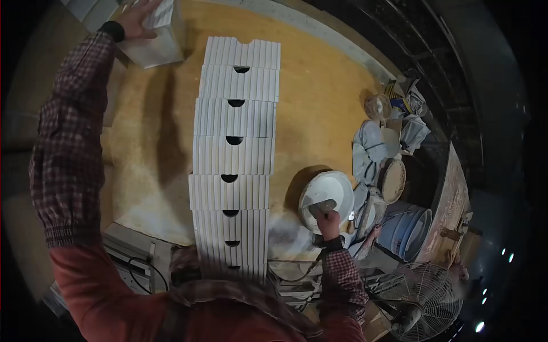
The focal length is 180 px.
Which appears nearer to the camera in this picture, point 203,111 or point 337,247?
point 203,111

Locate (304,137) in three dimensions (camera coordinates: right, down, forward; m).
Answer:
(0.110, -0.082, 0.510)

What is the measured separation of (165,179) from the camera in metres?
0.426

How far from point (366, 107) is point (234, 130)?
51.9 centimetres

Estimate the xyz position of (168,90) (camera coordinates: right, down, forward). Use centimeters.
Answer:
(-27.9, -20.9, 40.5)

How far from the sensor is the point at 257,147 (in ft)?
0.966

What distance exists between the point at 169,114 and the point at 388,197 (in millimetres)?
823

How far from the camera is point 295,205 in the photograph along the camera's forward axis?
1.744 feet

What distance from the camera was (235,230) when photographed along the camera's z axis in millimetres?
302

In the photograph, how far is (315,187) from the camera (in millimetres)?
513

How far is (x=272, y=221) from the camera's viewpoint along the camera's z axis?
519mm

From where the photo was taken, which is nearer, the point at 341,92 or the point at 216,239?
the point at 216,239

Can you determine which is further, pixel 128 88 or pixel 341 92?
pixel 341 92

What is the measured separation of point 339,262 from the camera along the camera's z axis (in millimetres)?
364

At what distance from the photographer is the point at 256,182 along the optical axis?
0.990 ft

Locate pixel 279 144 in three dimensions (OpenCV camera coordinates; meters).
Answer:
(0.034, -0.059, 0.497)

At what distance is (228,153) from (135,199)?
0.368 metres

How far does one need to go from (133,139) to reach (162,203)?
20.5 cm

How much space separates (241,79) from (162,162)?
31.7 cm

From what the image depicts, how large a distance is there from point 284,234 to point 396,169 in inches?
20.19

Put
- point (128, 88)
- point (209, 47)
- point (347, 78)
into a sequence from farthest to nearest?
point (347, 78), point (128, 88), point (209, 47)

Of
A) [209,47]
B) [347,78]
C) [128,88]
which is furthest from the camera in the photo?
[347,78]

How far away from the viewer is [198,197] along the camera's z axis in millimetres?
278
